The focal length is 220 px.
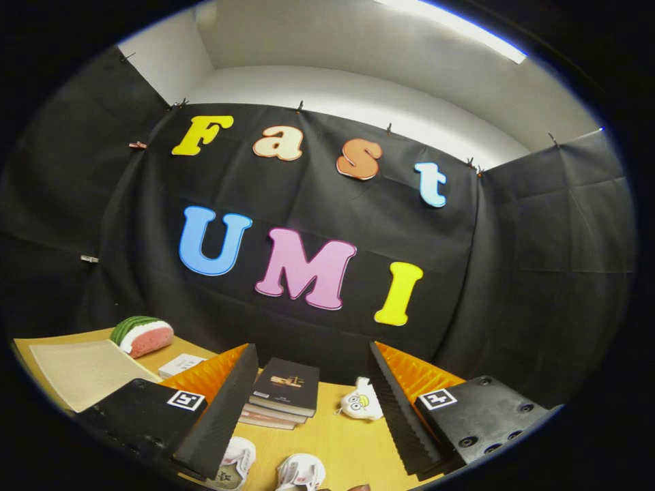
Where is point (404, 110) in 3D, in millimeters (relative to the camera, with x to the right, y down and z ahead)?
(547, -1083, 1226)

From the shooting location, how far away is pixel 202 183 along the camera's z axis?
90.3cm

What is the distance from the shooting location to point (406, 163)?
104.6 centimetres

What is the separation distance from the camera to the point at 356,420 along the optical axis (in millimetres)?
458

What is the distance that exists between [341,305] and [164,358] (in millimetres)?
732

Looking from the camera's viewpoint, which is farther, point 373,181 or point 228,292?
point 373,181

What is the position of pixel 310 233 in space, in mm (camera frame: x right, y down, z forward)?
(-68, -57, 917)

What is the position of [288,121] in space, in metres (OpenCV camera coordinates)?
(-0.195, -0.760, 1.010)

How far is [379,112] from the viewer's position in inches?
46.81

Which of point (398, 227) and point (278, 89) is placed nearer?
point (398, 227)

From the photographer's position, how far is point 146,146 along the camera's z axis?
2.915 ft

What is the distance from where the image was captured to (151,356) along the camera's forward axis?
484mm

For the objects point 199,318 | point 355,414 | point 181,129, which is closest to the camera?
point 355,414

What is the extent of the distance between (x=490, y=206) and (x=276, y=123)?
4.251 ft

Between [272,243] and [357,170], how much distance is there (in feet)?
1.786

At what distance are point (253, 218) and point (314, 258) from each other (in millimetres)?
320

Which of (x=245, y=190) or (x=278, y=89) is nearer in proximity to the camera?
(x=245, y=190)

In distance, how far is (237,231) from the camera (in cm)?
88.4

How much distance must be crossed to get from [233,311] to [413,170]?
3.750ft

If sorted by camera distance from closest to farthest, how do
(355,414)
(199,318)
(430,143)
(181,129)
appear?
1. (355,414)
2. (199,318)
3. (181,129)
4. (430,143)

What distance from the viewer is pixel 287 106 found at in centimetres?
112.3

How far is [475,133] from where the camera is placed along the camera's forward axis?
127.9 centimetres

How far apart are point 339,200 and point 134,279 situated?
3.589 ft
